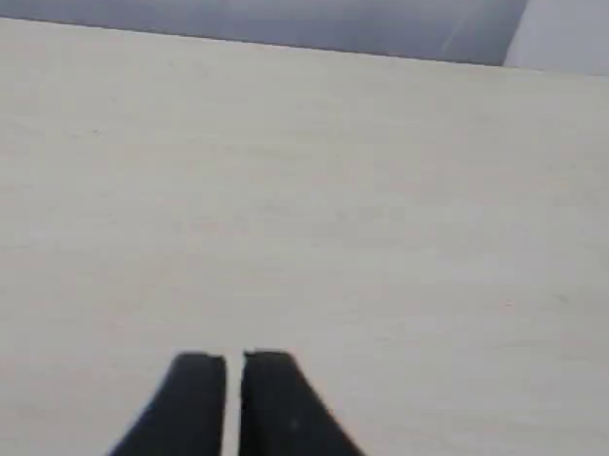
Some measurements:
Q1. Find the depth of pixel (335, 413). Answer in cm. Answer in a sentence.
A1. I'd say 36.4 centimeters.

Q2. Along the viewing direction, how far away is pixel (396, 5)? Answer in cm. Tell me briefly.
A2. Roughly 70.9 centimeters.

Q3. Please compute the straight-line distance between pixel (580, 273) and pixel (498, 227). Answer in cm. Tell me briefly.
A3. roughly 5.1 centimeters

